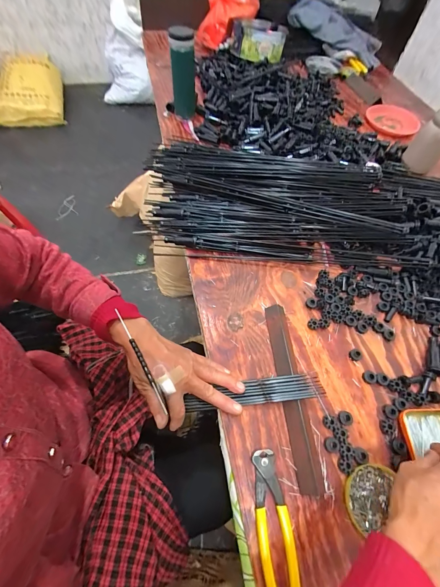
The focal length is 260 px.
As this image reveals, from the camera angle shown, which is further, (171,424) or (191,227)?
(191,227)

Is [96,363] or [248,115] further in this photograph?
[248,115]

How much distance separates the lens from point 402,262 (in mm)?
519

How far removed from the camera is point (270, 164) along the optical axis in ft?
2.071

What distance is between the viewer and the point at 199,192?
58.4 cm

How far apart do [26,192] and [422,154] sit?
7.742 feet

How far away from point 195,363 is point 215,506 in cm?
25.3

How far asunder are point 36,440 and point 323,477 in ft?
1.124

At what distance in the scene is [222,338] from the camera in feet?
1.447

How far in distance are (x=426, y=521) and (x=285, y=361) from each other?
0.716 ft

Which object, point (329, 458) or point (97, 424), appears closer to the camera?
point (329, 458)

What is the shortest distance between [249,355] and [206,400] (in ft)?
0.322

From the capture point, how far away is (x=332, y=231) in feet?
1.767

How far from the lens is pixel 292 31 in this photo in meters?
1.166

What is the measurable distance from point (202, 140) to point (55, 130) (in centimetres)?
221.5

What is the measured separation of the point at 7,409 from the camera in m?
0.244

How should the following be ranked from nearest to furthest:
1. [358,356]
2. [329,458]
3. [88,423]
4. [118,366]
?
[329,458] → [358,356] → [88,423] → [118,366]

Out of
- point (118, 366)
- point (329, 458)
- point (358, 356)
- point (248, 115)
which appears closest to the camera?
point (329, 458)

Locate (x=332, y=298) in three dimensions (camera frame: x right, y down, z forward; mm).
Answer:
(206, 9, 482)

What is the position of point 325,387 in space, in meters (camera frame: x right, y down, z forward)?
(0.165, 0.146, 0.409)

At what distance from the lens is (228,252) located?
52.5cm

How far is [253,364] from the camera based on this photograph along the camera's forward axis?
0.419 meters

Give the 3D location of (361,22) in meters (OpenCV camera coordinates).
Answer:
(0.671, -1.284, 1.248)
